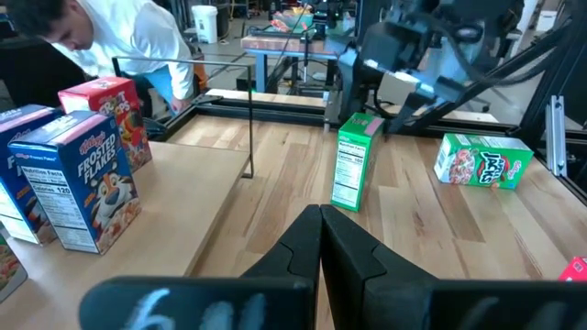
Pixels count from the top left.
Which way, up or down in the image, would the blue cereal box @ (70,156) have to slide to end up at the red cereal box @ (106,96)?
Up.
For the red cereal box @ (106,96) to end up horizontally centred in the image, which way sideways does it need to move?
Right.
To place the blue cereal box @ (70,156) at the horizontal centre of the image, should we move it left or right?
Right.
